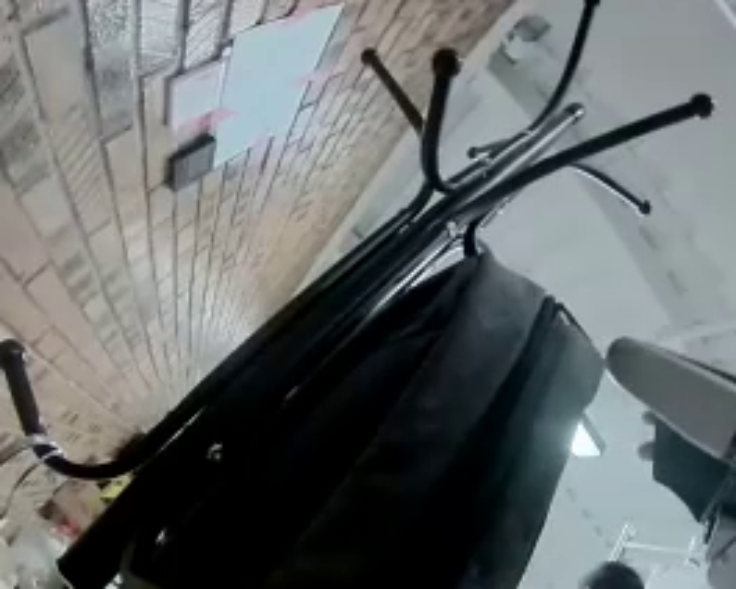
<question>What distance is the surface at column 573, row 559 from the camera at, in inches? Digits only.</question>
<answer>132.5</answer>
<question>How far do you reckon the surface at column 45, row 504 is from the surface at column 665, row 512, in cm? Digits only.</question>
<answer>371.6</answer>
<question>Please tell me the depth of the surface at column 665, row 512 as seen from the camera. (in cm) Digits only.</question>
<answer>227.9</answer>
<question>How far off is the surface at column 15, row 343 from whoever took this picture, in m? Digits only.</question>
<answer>0.221</answer>
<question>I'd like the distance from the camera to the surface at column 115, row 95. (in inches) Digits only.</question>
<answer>17.6</answer>
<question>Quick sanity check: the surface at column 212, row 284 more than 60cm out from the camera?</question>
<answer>yep</answer>
